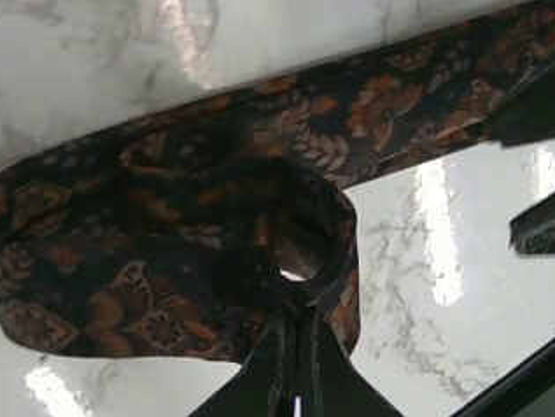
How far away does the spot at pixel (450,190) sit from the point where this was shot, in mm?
Maybe 263 mm.
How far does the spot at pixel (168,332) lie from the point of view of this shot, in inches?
Roughly 6.2 in from the viewpoint.
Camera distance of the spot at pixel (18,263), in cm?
Maybe 16.0 cm.
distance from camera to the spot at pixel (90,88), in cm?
It's roughly 17.6 cm from the lens.
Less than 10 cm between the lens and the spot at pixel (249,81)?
no
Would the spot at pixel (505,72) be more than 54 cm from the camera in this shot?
no
